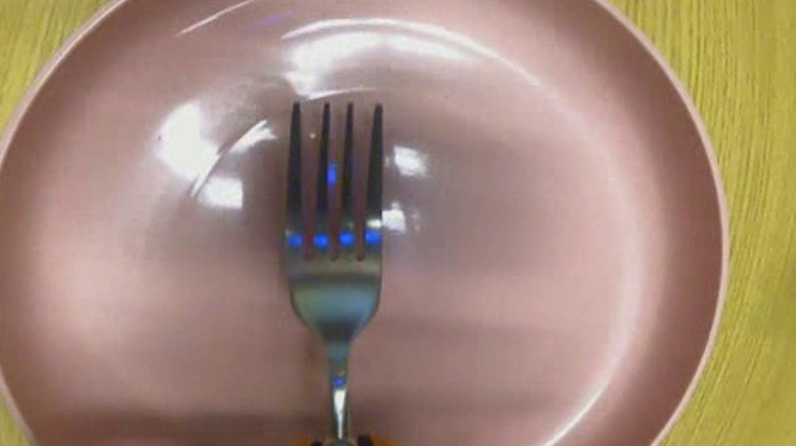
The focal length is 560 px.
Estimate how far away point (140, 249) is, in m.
0.143
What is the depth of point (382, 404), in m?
0.161
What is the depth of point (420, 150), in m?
0.151
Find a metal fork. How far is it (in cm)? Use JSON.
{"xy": [331, 239], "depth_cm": 13.7}
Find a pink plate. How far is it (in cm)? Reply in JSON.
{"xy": [536, 337], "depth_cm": 16.5}
